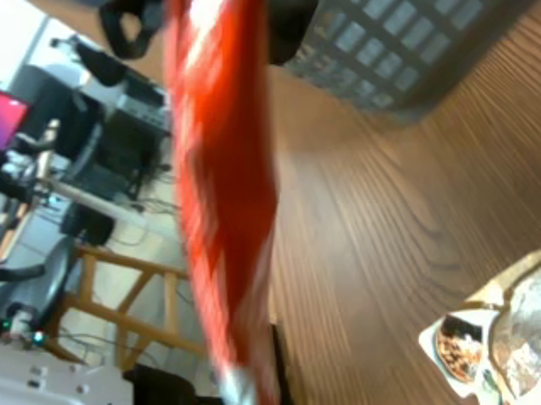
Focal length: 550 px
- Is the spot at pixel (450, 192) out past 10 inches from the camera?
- yes
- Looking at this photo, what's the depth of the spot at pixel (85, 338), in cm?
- 272.4 centimetres
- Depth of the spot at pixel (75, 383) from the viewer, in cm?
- 35.4 centimetres
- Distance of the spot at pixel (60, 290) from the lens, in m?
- 1.859 metres
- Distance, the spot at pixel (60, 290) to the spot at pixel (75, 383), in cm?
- 162.3 centimetres
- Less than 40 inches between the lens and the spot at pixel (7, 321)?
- no
